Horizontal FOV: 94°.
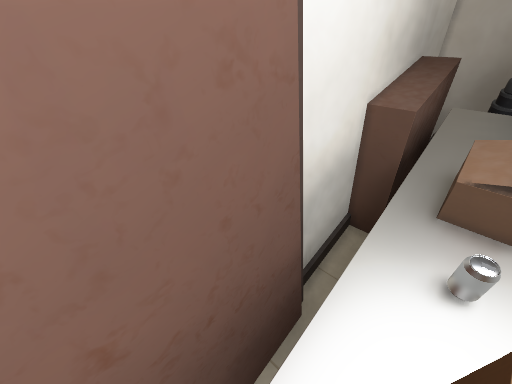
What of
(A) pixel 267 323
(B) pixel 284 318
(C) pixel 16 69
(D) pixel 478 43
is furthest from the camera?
(D) pixel 478 43

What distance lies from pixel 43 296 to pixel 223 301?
0.378 meters

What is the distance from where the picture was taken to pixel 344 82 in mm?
961

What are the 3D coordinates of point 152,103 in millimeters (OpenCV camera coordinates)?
(-122, -104, 279)

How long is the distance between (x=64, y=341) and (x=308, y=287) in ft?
4.621

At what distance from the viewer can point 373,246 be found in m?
0.726

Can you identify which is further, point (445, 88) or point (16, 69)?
point (445, 88)

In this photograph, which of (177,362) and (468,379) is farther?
(177,362)

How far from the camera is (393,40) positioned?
1.179 m

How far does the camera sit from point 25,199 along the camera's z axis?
0.225m

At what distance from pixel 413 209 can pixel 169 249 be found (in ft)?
2.627

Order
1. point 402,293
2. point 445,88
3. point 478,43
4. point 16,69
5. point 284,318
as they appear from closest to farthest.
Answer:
point 16,69 → point 402,293 → point 284,318 → point 445,88 → point 478,43

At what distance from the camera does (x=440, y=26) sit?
1750mm

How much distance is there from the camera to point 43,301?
0.891ft

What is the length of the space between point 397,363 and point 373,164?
1116 mm

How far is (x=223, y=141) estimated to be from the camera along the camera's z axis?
38.3cm

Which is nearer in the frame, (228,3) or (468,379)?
(228,3)

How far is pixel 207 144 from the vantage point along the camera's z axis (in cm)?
36.1

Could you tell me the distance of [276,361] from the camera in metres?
1.250

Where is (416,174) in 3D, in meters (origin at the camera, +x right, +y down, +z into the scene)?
(0.632, -0.069, 0.936)

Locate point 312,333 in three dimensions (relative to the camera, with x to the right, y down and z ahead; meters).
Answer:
(0.136, 0.342, 0.573)

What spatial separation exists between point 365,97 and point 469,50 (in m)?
1.577

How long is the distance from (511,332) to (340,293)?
35.7 cm
